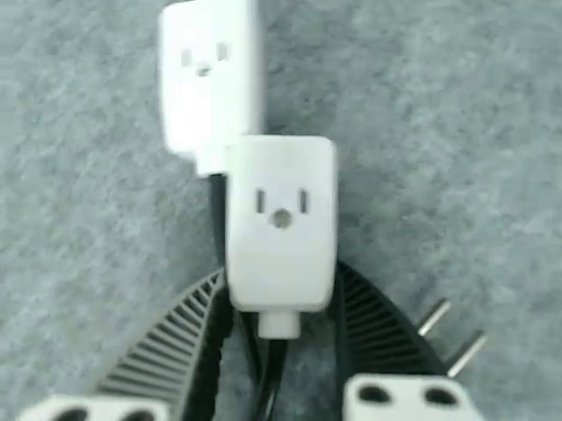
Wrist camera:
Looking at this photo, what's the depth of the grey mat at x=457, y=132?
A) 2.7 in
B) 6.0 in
B)
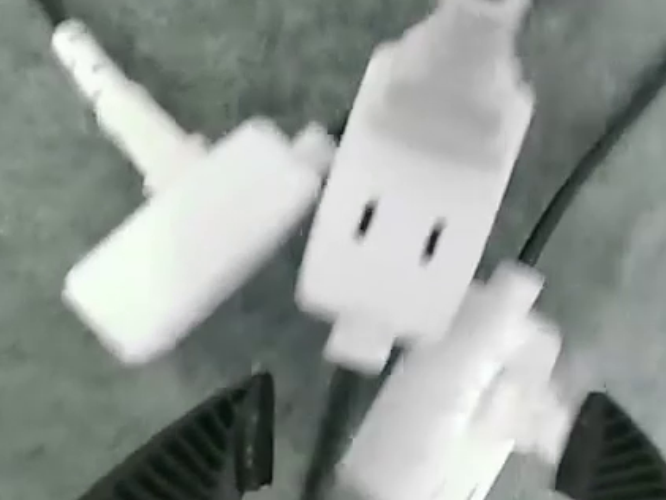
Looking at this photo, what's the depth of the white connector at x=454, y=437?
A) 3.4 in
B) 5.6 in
B)
